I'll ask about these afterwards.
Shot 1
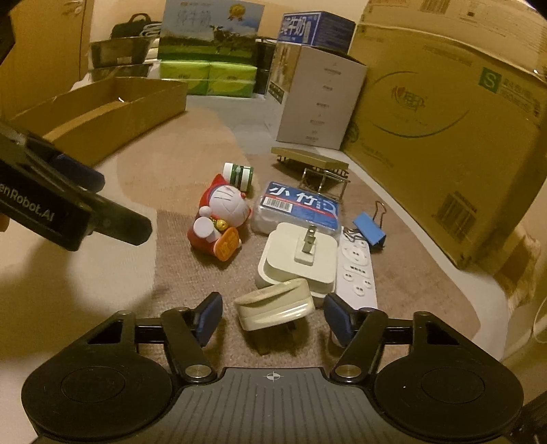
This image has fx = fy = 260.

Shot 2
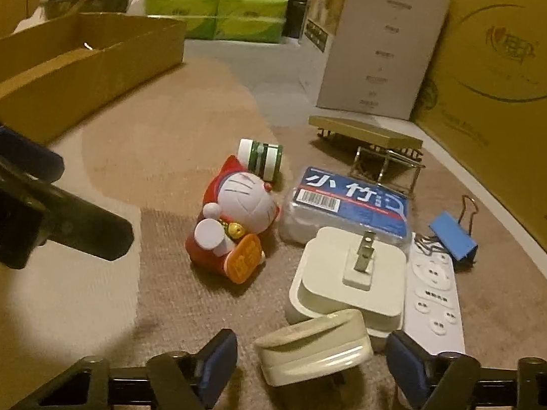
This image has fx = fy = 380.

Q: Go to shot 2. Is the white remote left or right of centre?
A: right
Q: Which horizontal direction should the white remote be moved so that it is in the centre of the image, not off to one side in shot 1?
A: left
